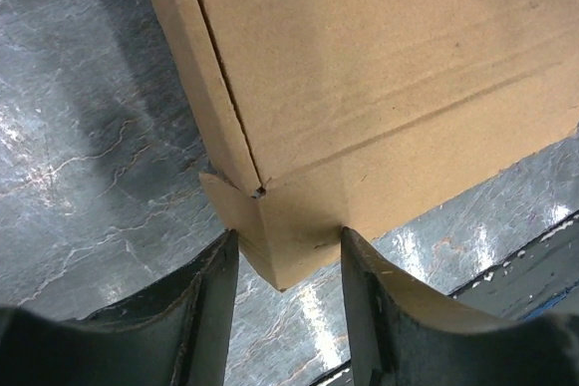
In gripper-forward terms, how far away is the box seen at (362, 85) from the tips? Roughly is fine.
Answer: Around 0.02 metres.
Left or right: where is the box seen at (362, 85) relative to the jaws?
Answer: Right.
